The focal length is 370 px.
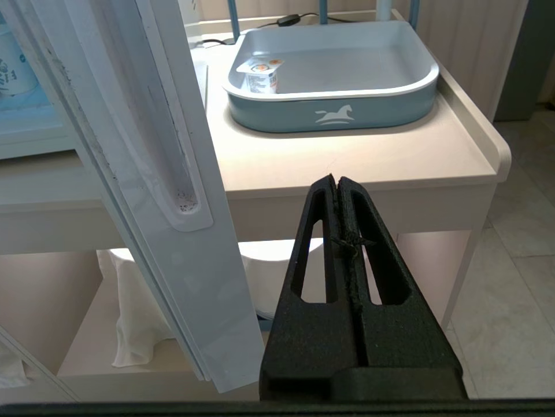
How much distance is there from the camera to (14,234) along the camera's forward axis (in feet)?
1.774

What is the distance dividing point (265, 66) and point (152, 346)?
0.648 meters

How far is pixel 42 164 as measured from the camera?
0.555 metres

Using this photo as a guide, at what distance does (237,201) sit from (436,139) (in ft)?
0.938

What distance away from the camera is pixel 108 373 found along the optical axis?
2.782 feet

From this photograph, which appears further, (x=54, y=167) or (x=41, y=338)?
(x=41, y=338)

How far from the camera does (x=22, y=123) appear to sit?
1.771 feet

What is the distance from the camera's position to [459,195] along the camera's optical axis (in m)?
0.462

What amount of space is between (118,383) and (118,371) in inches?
1.67

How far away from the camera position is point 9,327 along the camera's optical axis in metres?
0.745

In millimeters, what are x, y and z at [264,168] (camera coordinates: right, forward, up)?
(-17, 497, 52)

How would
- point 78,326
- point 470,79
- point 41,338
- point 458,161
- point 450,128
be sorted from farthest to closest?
point 470,79
point 78,326
point 41,338
point 450,128
point 458,161

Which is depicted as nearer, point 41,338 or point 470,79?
point 41,338

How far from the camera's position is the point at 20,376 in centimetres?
85.6

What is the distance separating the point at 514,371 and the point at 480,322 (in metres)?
0.174

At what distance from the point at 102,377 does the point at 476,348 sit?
1089 mm

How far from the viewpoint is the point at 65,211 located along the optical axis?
50.3 centimetres

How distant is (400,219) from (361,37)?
471 mm

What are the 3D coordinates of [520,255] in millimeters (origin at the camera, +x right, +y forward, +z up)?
(954, 1399, -185)

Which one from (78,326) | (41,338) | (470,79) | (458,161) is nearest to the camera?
(458,161)

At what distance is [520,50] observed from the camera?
73.52 inches

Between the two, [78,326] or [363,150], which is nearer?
[363,150]

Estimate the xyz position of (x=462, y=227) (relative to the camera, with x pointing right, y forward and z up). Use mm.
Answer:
(256, 503, -26)
